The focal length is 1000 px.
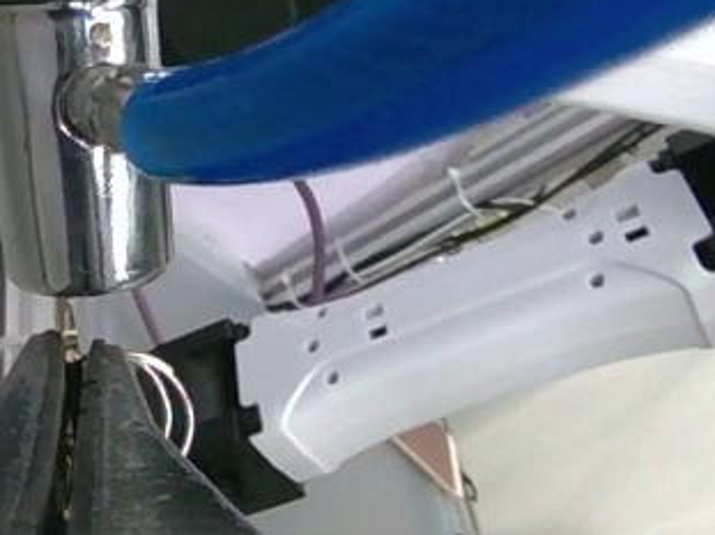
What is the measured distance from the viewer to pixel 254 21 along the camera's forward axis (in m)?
0.246

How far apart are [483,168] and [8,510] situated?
2.362 feet

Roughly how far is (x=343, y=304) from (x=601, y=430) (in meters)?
1.686

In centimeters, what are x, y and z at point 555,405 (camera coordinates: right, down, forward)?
(33.9, 24.6, 191.8)

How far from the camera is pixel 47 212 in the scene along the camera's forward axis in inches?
4.78

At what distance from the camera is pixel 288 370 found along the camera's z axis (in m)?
0.435

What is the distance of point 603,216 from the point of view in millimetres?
411

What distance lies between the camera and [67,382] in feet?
0.380

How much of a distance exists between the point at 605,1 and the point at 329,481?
2.463 ft

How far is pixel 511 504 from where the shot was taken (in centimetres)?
223.6

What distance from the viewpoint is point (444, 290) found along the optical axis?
0.423 metres

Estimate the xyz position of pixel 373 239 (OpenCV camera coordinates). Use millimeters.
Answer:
(9, -22, 814)

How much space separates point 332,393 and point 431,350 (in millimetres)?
45

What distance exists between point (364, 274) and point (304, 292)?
0.055m

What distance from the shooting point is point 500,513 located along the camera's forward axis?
2254 millimetres

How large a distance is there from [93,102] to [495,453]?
1.976 metres

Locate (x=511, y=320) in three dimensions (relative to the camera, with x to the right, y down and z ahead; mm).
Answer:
(57, 20, 410)

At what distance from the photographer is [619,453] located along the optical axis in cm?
211.8
